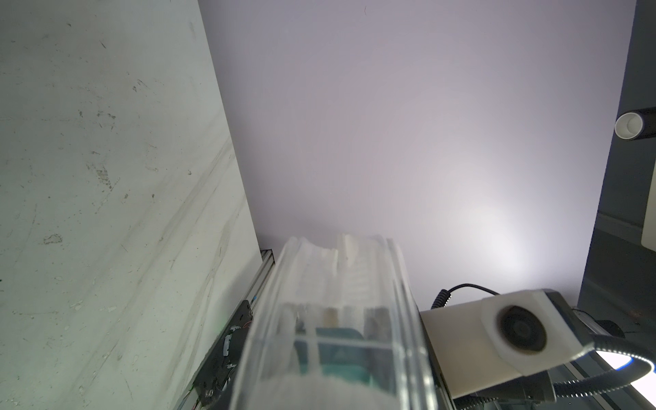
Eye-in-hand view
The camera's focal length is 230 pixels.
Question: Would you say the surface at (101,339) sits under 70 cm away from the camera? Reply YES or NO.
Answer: YES.

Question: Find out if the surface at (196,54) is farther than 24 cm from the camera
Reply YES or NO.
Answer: YES.

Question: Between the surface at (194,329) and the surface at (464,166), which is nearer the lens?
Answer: The surface at (194,329).

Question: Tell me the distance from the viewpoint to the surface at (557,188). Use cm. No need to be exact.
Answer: Around 62 cm.

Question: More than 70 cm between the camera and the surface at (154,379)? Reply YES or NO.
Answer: NO.

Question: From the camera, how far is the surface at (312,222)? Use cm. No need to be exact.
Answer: Around 73 cm.

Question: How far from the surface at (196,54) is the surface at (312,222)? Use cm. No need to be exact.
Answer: Around 50 cm.

